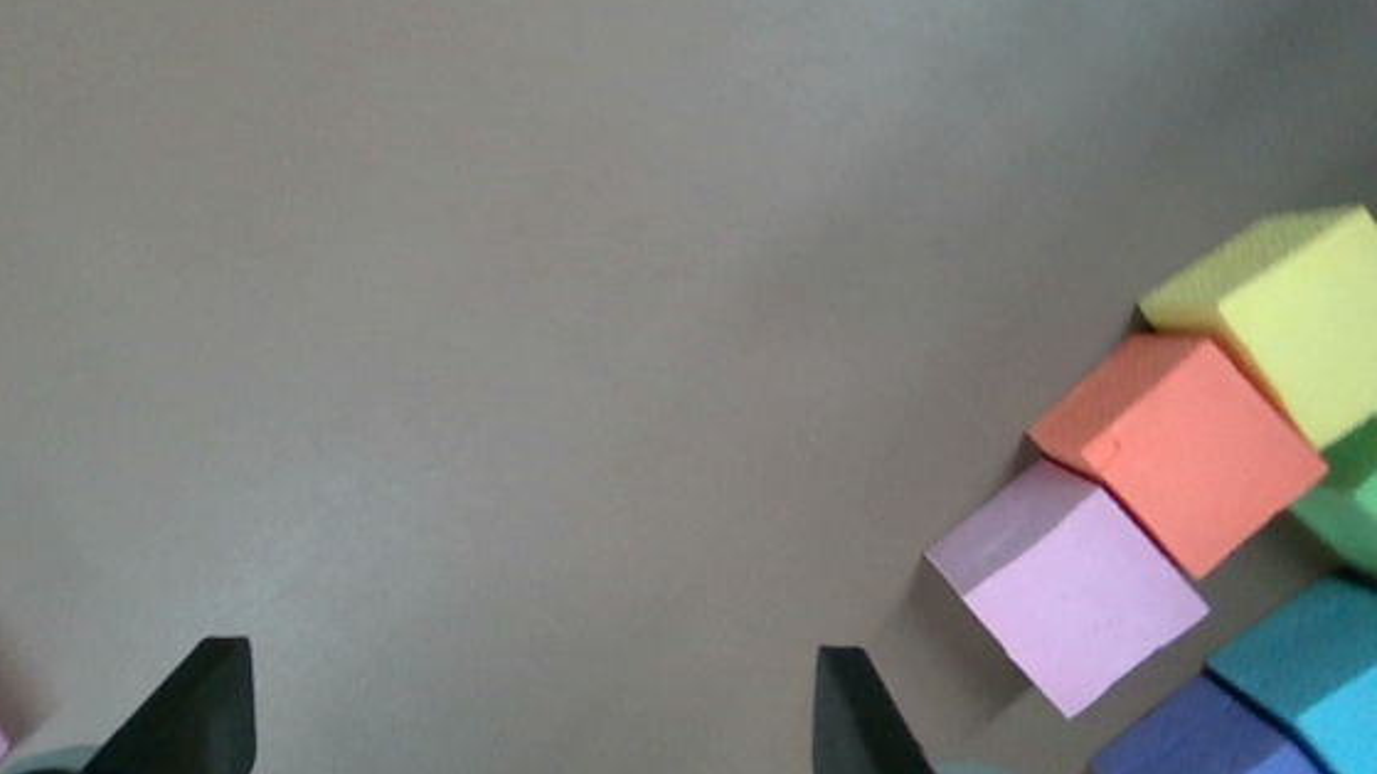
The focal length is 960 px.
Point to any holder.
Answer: Not in frame.
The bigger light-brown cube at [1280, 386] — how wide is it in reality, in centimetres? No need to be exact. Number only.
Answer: Not in view.
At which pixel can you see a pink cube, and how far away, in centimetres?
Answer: [1067, 587], 34 cm
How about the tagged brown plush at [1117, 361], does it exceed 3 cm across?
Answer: Not found.
